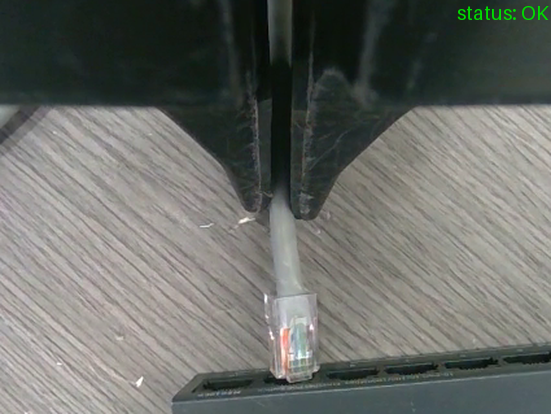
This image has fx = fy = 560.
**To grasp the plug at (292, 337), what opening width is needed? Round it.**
1 centimeter

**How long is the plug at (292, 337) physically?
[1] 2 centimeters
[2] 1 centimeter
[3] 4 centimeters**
[1] 2 centimeters

